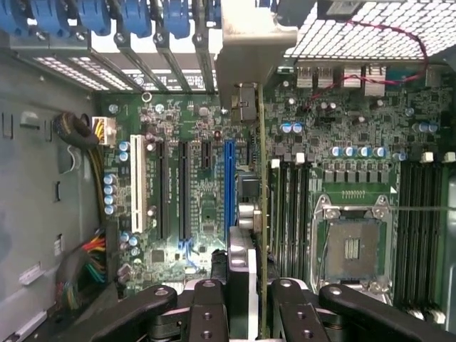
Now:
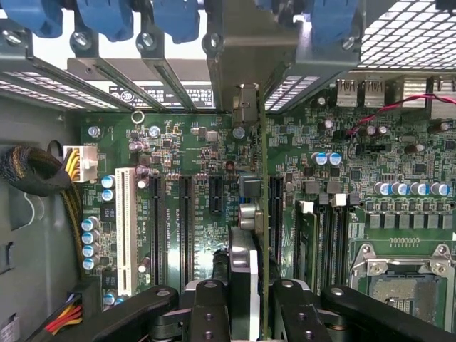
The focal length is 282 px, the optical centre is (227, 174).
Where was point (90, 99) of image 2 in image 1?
[114, 80]
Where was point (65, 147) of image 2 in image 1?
[93, 117]
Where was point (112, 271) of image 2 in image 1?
[127, 216]
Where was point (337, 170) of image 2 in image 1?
[300, 137]
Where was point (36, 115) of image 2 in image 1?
[74, 93]
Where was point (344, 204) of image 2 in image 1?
[303, 161]
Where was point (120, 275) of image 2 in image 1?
[134, 217]
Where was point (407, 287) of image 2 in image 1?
[356, 229]
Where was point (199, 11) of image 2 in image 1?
[190, 20]
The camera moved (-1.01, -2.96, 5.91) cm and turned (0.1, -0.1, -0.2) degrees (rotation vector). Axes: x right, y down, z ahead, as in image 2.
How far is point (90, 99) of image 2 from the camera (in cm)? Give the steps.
Match in image 1: (114, 80)
Lens distortion: small
With the camera's turn undone = (114, 80) rotated by (-0.1, 0.1, 0.2) degrees = (115, 80)
Shift in x = 115 - 90 = 25 px
Pixels from centre = 115 - 227 = -112 px
Depth = (focal length * move right - pixels from centre * move ahead) / shift = (282 * (-1.01) - (-112) * 5.91) / 25 = (-284.82 - (-661.92)) / 25 = 377.1 / 25 = 15.1 cm
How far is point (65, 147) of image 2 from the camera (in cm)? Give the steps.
Match in image 1: (93, 117)
Lens distortion: small
With the camera's turn undone = (93, 117) rotated by (-0.1, 0.1, 0.2) degrees = (94, 117)
Shift in y = 117 - 147 = -30 px
Pixels from centre = 117 - 174 = -57 px
Depth = (focal length * move down - pixels from centre * move ahead) / shift = (282 * (-2.96) - (-57) * 5.91) / (-30) = (-834.72 - (-336.87)) / (-30) = -497.85 / (-30) = 16.6 cm
